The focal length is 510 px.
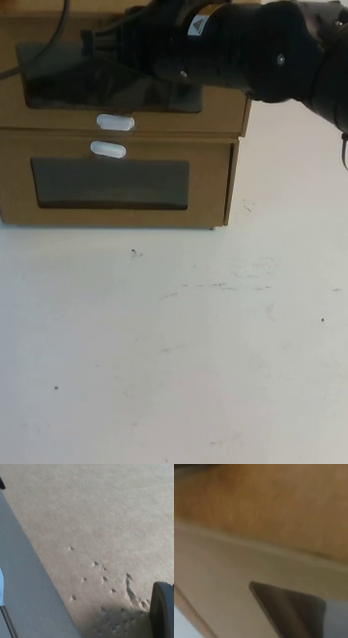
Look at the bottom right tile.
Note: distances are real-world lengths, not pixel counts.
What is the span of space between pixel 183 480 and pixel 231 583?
3.5 cm

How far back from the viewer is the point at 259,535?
134 mm

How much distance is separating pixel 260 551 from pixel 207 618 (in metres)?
0.073

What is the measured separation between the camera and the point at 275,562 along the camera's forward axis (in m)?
0.137

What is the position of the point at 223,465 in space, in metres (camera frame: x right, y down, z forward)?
(-0.011, -0.025, 0.154)

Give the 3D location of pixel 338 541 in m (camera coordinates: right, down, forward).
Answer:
(0.019, -0.002, 0.125)

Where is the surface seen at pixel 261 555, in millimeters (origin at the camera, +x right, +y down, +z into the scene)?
(0, 1, 138)

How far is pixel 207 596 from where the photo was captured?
18.1 cm

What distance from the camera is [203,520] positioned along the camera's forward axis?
0.142 meters

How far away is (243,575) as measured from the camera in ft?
0.504

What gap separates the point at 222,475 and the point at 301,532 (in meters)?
0.035

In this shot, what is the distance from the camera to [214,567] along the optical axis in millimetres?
159

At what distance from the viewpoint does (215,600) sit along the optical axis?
18.1 cm

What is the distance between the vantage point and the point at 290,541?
12.9 cm

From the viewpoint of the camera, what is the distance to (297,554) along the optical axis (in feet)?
0.420
